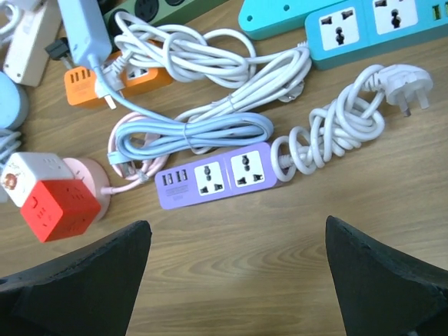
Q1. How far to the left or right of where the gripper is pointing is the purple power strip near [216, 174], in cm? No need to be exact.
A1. 3 centimetres left

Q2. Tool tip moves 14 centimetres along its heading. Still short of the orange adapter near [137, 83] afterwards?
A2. yes

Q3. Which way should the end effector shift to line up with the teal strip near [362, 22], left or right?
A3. right

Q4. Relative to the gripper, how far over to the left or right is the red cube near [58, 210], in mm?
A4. 223 millimetres left

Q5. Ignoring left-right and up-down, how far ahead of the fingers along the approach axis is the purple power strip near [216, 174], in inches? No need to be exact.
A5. 6 inches

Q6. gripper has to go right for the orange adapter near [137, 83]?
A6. no

